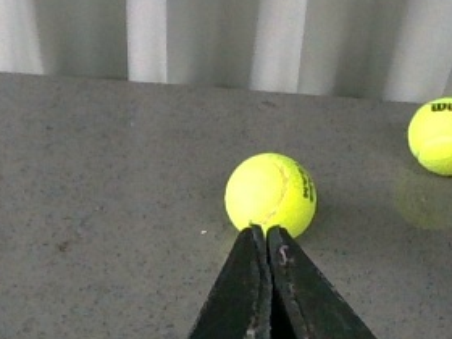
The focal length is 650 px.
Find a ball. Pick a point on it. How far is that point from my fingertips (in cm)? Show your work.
Where the fingertips would meet: pixel (251, 253), depth: about 10.2 cm
Ball: pixel (268, 192), depth: about 45.3 cm
Forward = object depth - fingertip depth = 45.3 - 10.2 = 35.1 cm
Right of the fingertips: about 4.3 cm
Down from the fingertips: about 3.1 cm
Distance = sqrt(forward^2 + right^2 + down^2) = sqrt(35.1^2 + 4.3^2 + 3.1^2) = 35.5 cm
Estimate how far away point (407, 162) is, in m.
0.59
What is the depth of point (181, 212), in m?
0.51
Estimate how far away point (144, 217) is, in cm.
50.1
